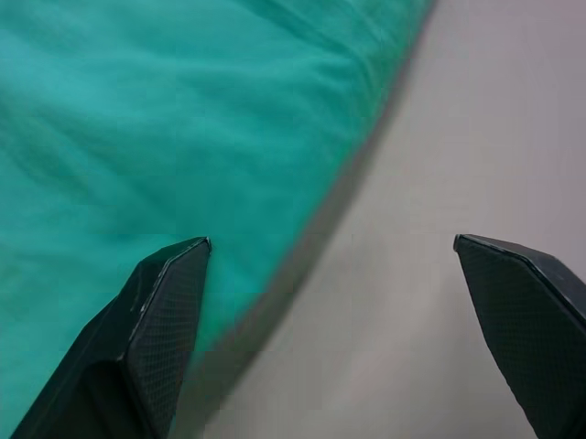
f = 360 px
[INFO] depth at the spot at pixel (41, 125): 10 cm
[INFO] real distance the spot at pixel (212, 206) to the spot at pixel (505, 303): 8 cm
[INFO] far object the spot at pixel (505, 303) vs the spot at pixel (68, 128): the spot at pixel (68, 128)
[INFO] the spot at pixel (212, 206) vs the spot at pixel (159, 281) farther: the spot at pixel (212, 206)
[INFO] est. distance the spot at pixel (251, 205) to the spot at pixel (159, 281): 5 cm
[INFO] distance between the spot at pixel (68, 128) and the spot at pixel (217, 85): 5 cm
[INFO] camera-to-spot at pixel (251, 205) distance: 12 cm
